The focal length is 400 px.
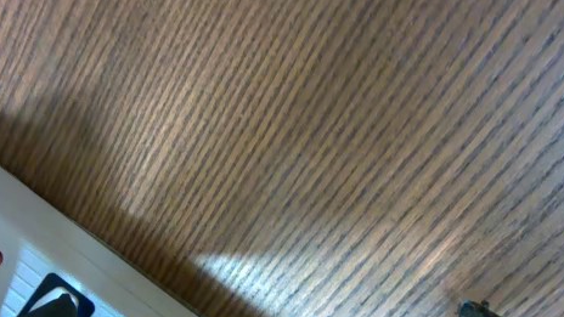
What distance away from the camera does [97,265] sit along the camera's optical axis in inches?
4.08

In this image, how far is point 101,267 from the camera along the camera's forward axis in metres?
0.104

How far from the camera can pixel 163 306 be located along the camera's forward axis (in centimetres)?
10.6

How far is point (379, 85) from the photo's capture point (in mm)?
93

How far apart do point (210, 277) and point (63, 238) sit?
0.136 feet

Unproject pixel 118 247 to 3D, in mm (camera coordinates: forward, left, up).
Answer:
(113, 48, -26)

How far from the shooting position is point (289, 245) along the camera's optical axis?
10.4 centimetres

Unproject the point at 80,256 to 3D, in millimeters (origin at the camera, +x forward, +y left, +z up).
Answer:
(103, 54, -26)

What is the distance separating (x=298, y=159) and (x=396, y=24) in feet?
0.125

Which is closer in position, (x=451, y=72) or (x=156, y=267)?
(x=451, y=72)

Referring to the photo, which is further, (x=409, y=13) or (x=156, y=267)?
(x=156, y=267)

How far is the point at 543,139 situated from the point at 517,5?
0.096 ft

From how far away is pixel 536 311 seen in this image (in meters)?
0.096

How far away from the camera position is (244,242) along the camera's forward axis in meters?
0.106

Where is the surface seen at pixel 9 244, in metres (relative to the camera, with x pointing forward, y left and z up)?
(0.097, 0.070, -0.022)

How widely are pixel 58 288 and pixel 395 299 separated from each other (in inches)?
3.39

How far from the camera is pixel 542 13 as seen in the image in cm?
8.5

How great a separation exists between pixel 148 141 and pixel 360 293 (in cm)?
6.9

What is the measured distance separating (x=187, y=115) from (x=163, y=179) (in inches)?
0.75

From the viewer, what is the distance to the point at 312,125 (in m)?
0.097
